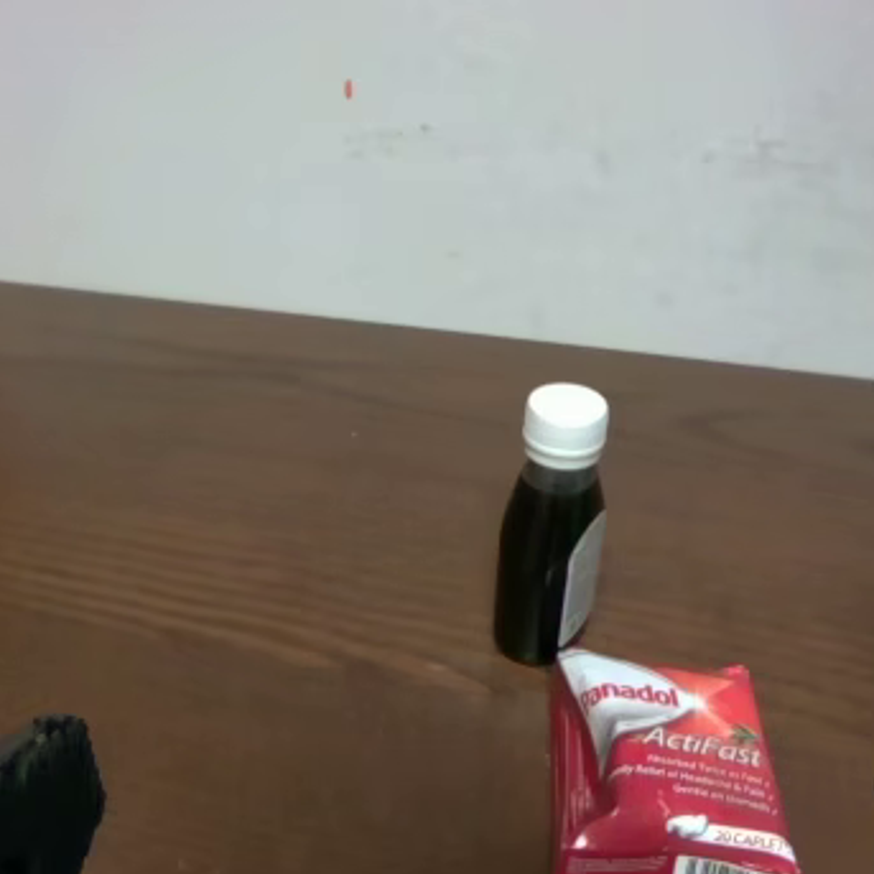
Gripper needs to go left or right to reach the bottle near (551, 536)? right
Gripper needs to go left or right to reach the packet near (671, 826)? right
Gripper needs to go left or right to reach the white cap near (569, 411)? right
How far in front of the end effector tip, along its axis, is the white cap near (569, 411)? about 0.201 metres
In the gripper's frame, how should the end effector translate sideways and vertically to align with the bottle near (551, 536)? right by 0.031 metres, then down by 0.090 metres
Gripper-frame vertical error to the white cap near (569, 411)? down by 0.042 metres
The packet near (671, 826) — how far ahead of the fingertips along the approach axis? about 0.096 metres
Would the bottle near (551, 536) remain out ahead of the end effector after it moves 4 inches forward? yes
